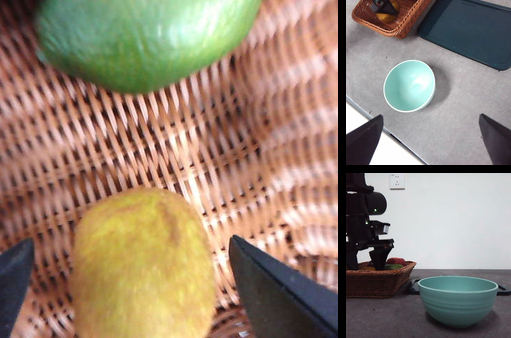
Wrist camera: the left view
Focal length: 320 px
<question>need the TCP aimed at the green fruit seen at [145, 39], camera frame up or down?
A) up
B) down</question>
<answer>A) up</answer>
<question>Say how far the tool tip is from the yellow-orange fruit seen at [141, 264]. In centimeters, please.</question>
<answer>1.7 centimeters.</answer>
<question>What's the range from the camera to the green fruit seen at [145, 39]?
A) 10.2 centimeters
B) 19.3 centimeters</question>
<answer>A) 10.2 centimeters</answer>
